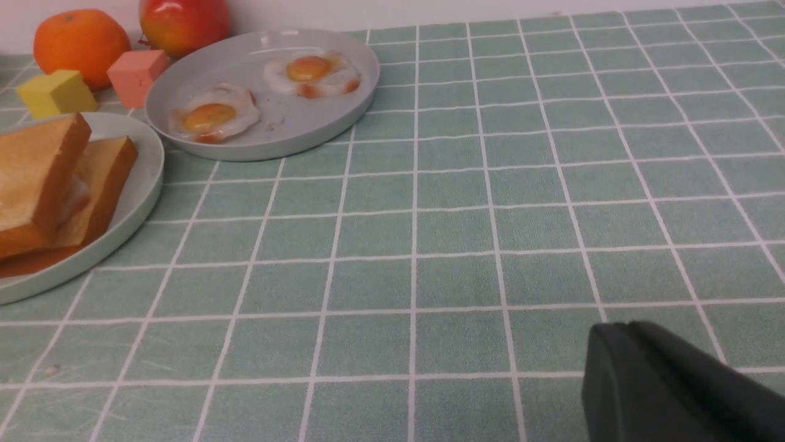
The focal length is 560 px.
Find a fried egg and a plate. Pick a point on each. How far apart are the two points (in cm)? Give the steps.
Fried egg: at (311, 74), depth: about 46.8 cm
Plate: at (301, 121), depth: about 42.7 cm
Difference across the image: about 4.8 cm
Depth difference = 46.8 - 42.7 = 4.1 cm
Total distance = sqrt(difference across the image^2 + depth difference^2) = sqrt(4.8^2 + 4.1^2) = 6.3 cm
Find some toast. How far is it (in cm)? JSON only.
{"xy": [105, 166], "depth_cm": 37.7}
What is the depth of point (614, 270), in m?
0.296
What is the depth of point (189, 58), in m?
0.482
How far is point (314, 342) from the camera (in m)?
0.280
